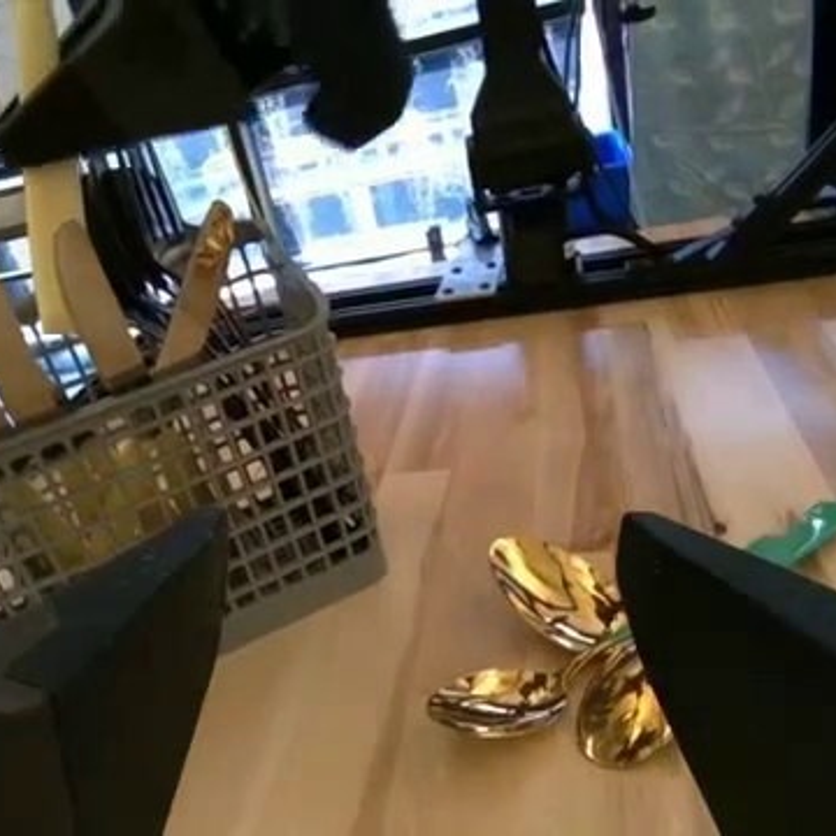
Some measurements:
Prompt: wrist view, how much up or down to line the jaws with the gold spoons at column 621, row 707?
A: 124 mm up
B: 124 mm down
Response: B

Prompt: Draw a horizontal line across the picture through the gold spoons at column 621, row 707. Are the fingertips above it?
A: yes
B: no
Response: A

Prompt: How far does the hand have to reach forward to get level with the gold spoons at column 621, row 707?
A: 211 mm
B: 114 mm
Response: B

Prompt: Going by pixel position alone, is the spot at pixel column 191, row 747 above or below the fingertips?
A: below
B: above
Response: A

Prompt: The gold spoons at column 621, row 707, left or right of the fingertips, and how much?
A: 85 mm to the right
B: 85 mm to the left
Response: A

